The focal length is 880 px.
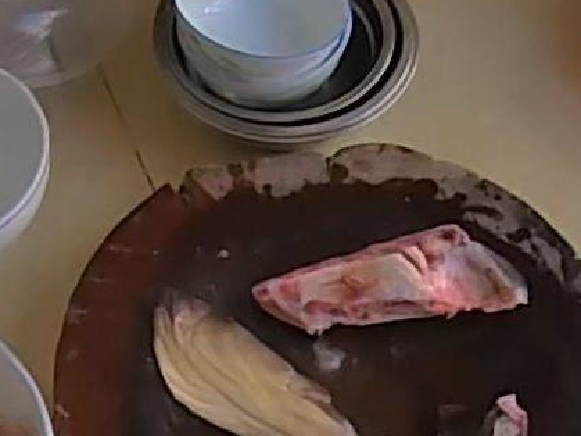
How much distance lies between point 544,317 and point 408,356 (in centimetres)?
7.9

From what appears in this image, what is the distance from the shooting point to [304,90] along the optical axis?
0.56 meters

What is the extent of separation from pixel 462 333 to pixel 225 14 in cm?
24.6

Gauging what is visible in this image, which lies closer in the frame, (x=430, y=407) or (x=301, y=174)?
(x=430, y=407)

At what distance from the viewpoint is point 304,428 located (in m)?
0.44

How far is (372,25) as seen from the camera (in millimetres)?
594

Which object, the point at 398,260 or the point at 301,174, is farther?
the point at 301,174

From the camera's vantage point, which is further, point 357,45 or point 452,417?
point 357,45

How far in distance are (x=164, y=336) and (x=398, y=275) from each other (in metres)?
0.13

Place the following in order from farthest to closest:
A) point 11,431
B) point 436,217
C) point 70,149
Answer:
point 70,149
point 436,217
point 11,431

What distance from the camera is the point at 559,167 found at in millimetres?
607

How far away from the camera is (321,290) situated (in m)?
0.48

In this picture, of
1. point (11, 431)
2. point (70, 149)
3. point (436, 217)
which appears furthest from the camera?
point (70, 149)

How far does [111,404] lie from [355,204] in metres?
0.18

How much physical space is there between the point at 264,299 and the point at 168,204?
8.9 centimetres

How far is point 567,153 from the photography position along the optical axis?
611 millimetres

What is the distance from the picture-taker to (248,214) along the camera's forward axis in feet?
1.71

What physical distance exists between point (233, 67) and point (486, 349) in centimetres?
22.0

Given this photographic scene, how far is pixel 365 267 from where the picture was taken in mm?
479

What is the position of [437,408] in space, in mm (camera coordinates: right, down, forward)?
(77, 100, 466)

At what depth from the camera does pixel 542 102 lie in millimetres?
627

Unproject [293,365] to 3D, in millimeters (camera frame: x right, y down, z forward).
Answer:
(1, 77, 460)

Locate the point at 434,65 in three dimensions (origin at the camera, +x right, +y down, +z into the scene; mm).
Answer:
(101, -106, 633)
